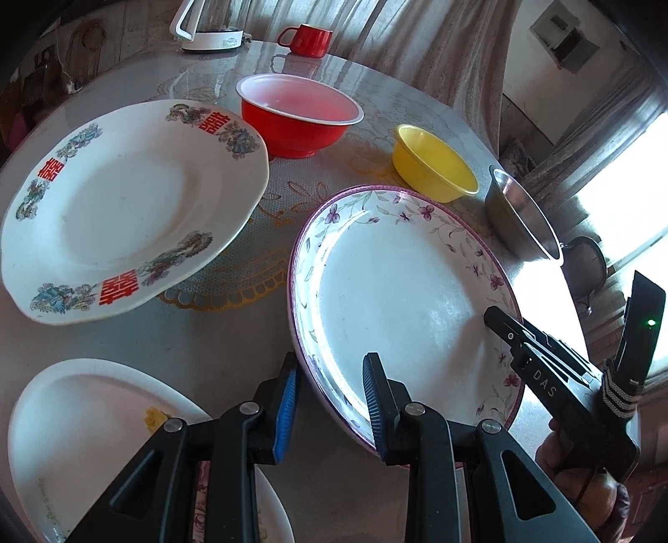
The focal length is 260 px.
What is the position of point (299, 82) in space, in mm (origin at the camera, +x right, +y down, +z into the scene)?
(-34, -220, 203)

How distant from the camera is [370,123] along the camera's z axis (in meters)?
0.303

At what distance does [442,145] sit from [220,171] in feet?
0.889

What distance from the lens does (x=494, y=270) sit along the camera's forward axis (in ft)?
0.638

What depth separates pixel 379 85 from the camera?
443 mm

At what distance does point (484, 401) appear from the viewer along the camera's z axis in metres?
0.148

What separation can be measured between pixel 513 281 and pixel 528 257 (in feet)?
0.196

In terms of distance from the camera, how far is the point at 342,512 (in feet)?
0.328

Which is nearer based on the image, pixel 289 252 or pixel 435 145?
pixel 289 252

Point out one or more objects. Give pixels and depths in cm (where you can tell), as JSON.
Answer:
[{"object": "dragon-patterned plate", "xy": [125, 209], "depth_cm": 12.8}, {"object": "plain white plate", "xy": [84, 418]}]

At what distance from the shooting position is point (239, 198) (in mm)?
132

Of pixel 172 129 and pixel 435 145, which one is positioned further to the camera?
pixel 435 145

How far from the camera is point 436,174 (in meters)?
0.215

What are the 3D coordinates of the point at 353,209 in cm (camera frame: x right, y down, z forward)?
(1.6, -5.7, 17.4)

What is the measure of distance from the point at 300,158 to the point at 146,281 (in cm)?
17.0

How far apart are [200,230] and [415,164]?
0.662 ft

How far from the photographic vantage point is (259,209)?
0.166 meters

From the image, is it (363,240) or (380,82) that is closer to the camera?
(363,240)
